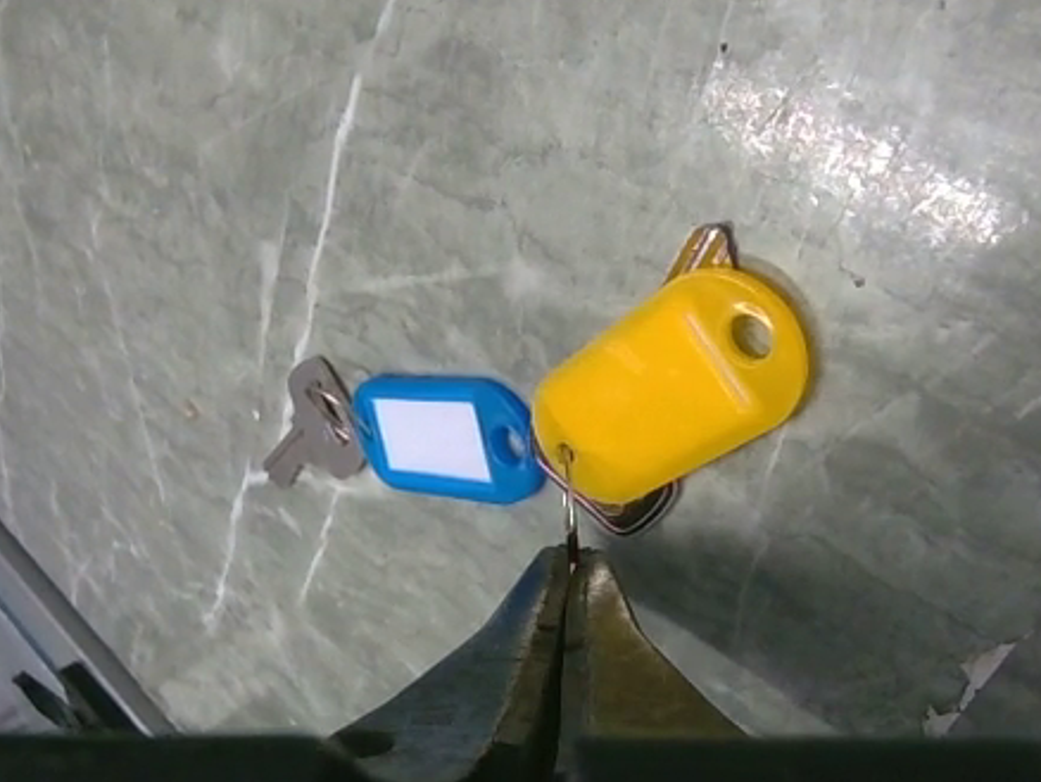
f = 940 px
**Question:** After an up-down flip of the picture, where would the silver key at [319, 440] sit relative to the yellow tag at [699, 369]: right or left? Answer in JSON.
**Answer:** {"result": "left"}

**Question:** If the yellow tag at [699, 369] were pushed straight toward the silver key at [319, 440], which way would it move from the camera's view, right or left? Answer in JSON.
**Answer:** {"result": "left"}

